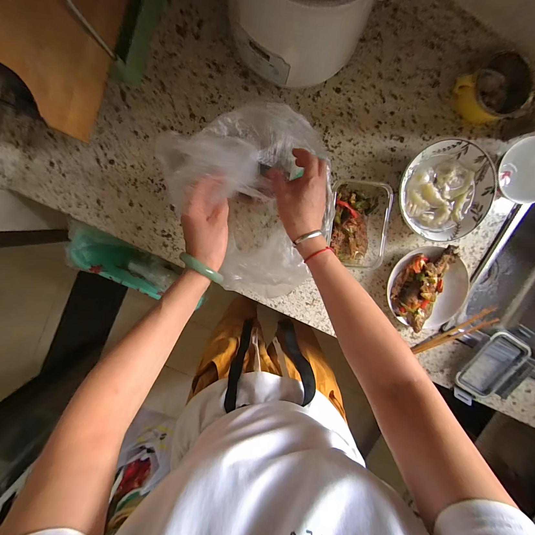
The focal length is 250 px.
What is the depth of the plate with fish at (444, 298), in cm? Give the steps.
Endpoints: (427, 246), (427, 330)
Real size ≈ 17.0 cm
Size in the image = 330 - 246 = 84 px
Distance = focal length × real size / size in the image = 250 × 17.0 / 84 = 50.6 cm
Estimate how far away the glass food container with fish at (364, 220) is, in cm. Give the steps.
Endpoints: (361, 180), (361, 270)
Real size ≈ 17.1 cm
Size in the image = 270 - 180 = 90 px
Distance = focal length × real size / size in the image = 250 × 17.1 / 90 = 47.5 cm
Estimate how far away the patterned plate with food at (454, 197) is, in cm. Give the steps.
Endpoints: (449, 138), (449, 243)
Real size ≈ 19.8 cm
Size in the image = 243 - 138 = 105 px
Distance = focal length × real size / size in the image = 250 × 19.8 / 105 = 47.1 cm
